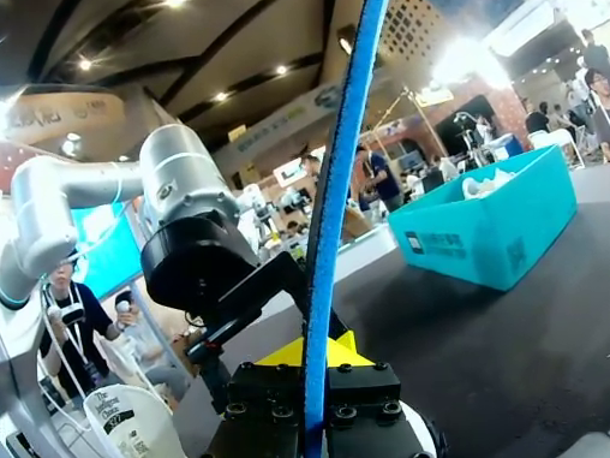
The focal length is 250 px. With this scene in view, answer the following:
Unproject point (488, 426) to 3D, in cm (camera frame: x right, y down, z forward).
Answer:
(14.8, 15.7, 11.5)

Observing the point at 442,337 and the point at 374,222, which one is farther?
the point at 374,222

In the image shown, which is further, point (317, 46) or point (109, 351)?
point (317, 46)

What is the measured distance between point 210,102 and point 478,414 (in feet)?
23.463

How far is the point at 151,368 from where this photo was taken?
151.6cm

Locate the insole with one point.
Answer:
[340, 190]

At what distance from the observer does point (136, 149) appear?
390.4cm

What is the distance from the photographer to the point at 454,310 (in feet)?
1.024

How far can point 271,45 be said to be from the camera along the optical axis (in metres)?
4.942

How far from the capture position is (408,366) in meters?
0.259

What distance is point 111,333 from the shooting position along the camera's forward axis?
107.1 cm

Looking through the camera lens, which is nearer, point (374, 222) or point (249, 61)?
point (374, 222)

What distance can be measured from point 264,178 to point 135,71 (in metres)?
4.531

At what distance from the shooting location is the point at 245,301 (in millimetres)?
189

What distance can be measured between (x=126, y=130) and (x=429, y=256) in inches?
210.24

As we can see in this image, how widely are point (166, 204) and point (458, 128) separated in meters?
6.883

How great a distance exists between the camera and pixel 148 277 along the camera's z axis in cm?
13.7

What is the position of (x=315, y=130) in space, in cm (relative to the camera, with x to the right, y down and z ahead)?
(26.4, -274.5, 666.6)
